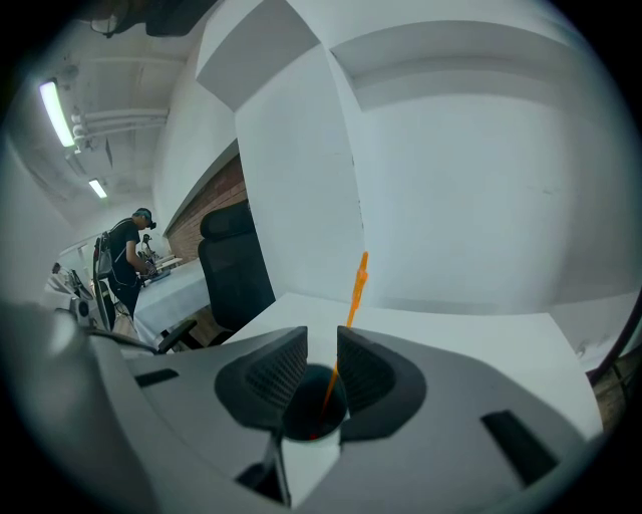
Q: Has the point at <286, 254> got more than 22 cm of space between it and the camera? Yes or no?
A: yes
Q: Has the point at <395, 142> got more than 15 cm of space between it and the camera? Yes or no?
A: yes
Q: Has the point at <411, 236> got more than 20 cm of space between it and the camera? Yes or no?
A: yes
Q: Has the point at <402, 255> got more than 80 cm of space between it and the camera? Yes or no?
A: no
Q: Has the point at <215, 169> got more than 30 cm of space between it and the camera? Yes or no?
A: yes
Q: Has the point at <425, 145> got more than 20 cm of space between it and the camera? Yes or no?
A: yes
